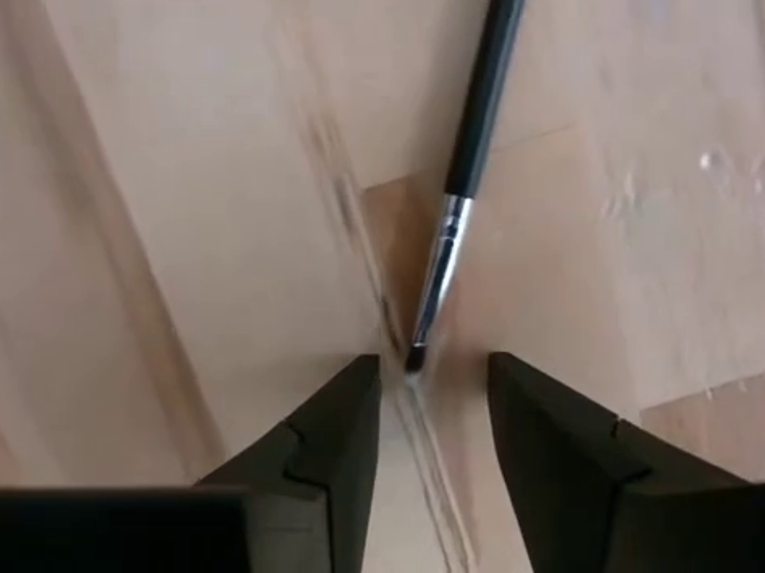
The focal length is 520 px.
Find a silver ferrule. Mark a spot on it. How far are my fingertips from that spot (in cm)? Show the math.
Where the fingertips would meet: pixel (441, 371), depth ≈ 10.9 cm
Silver ferrule: pixel (457, 204), depth ≈ 9.8 cm
Forward = object depth − fingertip depth = 9.8 − 10.9 = -1.1 cm
Right of the fingertips ≈ 0.2 cm
Down from the fingertips ≈ -3.3 cm
Distance = √(forward² + right² + down²) = √((-1.1)² + 0.2² + (-3.3)²) = 3.5 cm
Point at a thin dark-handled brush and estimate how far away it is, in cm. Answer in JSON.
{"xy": [486, 102], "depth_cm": 9.4}
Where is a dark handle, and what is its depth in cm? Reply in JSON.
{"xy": [497, 31], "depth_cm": 9.3}
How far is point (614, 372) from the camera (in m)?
0.107
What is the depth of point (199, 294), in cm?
10.3
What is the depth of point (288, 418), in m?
0.074
